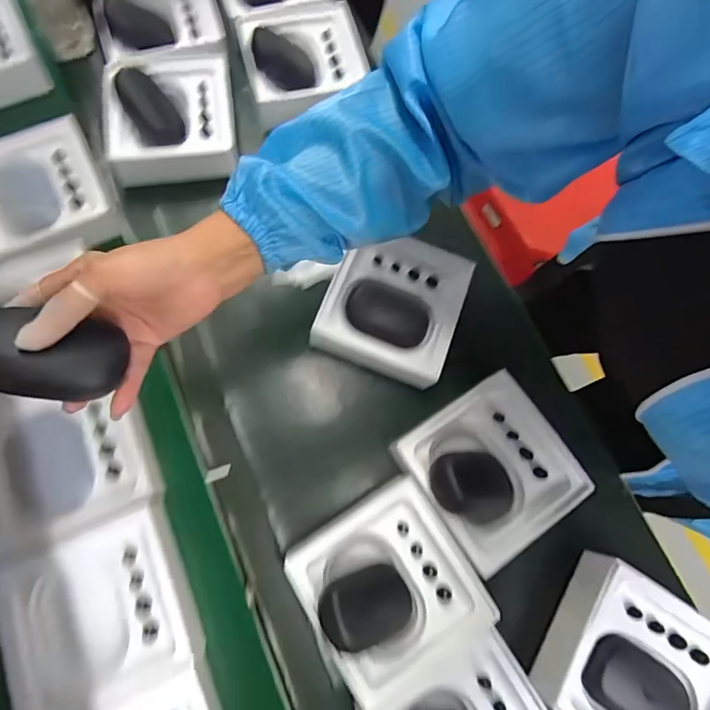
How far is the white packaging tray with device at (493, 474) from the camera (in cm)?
41.8
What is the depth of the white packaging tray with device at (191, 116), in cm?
51.6
